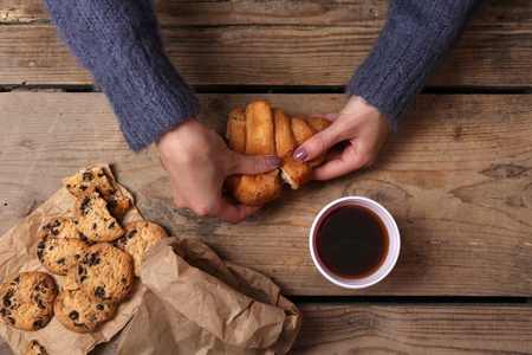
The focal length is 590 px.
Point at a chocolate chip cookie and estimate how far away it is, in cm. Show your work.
Position in the image: (82, 311)
Edge pixels: (53, 305), (112, 316)
Span in pixels = sqrt((112 - 53)**2 + (316 - 305)**2) = 60 px
Real span ~ 5.5 cm
Depth = focal length * real span / span in pixels = 590 * 5.5 / 60 = 54.1 cm
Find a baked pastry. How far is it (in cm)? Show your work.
Position in the image: (270, 142)
Edge pixels: (254, 205), (281, 109)
Span in pixels = sqrt((281 - 254)**2 + (205 - 109)**2) = 100 px
Real span ~ 8.8 cm
Depth = focal length * real span / span in pixels = 590 * 8.8 / 100 = 51.9 cm
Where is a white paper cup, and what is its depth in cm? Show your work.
Position in the image: (390, 245)
Edge pixels: (348, 197), (367, 286)
Span in pixels = sqrt((367 - 348)**2 + (286 - 197)**2) = 91 px
Real span ~ 8.0 cm
Depth = focal length * real span / span in pixels = 590 * 8.0 / 91 = 51.9 cm
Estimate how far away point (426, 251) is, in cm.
57.7
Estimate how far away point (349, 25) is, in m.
0.592
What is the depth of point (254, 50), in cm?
58.9
